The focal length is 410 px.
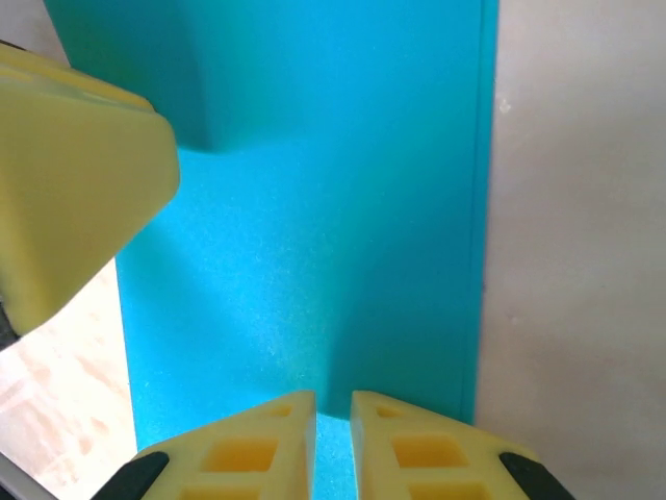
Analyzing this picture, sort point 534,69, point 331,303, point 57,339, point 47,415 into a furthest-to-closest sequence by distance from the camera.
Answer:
point 47,415 → point 57,339 → point 331,303 → point 534,69

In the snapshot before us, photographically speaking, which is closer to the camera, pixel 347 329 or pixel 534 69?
pixel 534 69

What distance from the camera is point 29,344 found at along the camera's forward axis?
17.7cm

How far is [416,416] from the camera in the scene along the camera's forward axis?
75 millimetres

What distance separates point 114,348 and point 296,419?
0.095 metres

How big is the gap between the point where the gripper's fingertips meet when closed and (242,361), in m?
0.029

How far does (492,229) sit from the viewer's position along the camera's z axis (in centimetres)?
6.7

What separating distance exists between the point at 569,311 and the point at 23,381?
0.772ft

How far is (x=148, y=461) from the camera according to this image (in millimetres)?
61

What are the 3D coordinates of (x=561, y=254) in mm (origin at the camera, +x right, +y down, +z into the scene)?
(35, 0, 63)

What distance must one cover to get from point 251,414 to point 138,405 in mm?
89

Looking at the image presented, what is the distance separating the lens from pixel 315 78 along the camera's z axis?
73 millimetres

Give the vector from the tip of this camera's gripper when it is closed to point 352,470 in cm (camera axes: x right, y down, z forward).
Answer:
(0.4, 1.9, 1.0)

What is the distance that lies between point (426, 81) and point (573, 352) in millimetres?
50

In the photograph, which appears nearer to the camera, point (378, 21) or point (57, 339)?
point (378, 21)

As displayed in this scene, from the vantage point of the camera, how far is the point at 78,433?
0.600 ft

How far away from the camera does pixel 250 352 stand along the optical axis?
4.14 inches

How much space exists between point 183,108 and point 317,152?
0.035 m

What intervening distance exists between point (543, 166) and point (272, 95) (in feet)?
0.164

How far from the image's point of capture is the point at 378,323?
84 mm

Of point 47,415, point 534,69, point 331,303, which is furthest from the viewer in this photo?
point 47,415

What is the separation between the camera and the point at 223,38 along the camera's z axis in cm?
7.9

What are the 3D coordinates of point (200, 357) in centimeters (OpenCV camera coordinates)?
(-3.8, 2.9, 11.6)

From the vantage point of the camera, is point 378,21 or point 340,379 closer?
point 378,21

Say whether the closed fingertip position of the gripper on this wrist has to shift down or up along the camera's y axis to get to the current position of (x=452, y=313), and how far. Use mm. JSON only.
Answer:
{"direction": "up", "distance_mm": 25}

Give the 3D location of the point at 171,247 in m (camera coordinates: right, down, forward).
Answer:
(-0.043, -0.002, 0.108)

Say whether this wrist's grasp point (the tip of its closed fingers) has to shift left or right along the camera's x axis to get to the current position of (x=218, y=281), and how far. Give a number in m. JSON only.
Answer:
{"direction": "left", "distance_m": 0.030}
